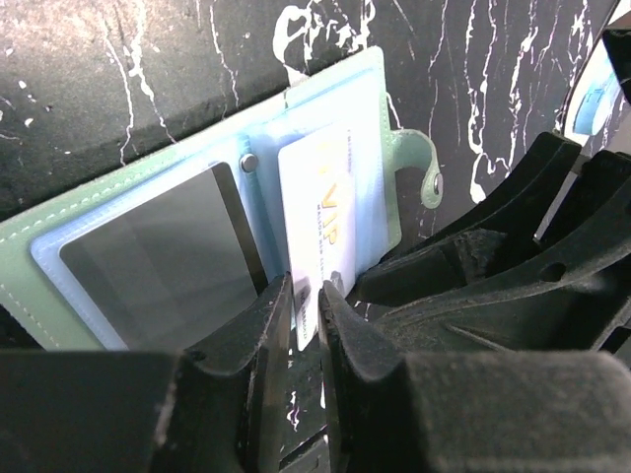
distance camera the white VIP credit card at (320, 222) Answer: 155 millimetres.
What's the camera depth reading for the dark grey credit card at (159, 261)? Answer: 126 millimetres.
I need to know: is the point at (194, 350) nearer the camera than the point at (275, 17) is? Answer: Yes.
Please estimate how far the point at (187, 168) lies from the dark grey credit card at (159, 261). Answer: 32 millimetres.
For the point at (422, 333) and the point at (187, 168), how much farther from the camera is the first? Answer: 37 millimetres.
Could you check which is nearer to the camera, the point at (72, 439) or the point at (334, 166)? Answer: The point at (72, 439).
Depth estimate for the point at (33, 228), please. Answer: 104 millimetres.
